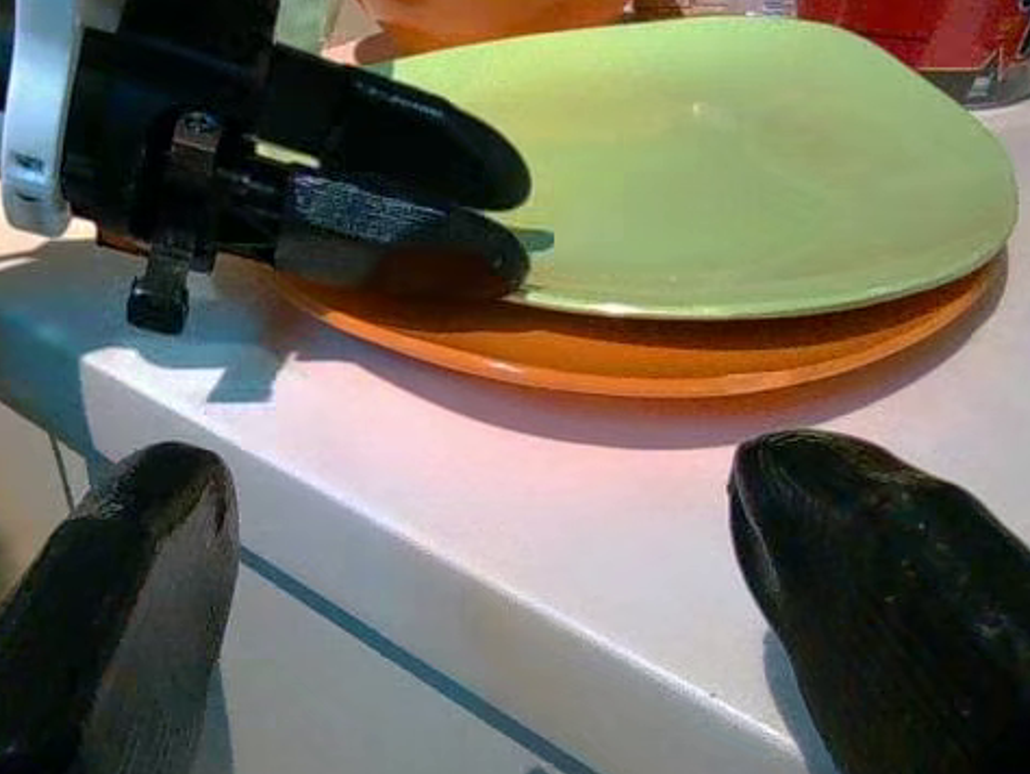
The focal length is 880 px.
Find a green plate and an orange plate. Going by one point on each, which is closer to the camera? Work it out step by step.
Green plate: pixel (735, 166), depth ≈ 28.2 cm
Orange plate: pixel (494, 340), depth ≈ 20.1 cm
Depths: 20.1 < 28.2
Closer to the camera: orange plate
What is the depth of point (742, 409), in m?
0.195
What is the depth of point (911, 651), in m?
0.067
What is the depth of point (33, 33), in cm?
16.3
